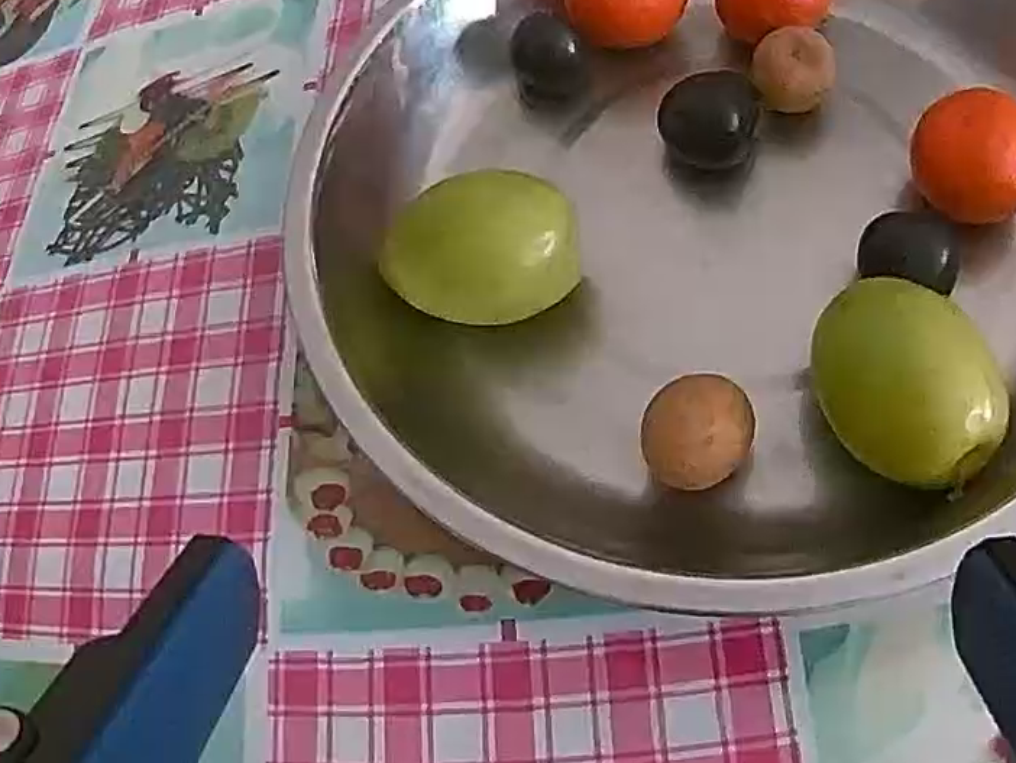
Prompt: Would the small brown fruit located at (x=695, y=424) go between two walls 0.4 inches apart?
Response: No

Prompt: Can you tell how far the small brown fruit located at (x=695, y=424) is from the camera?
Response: 8 inches

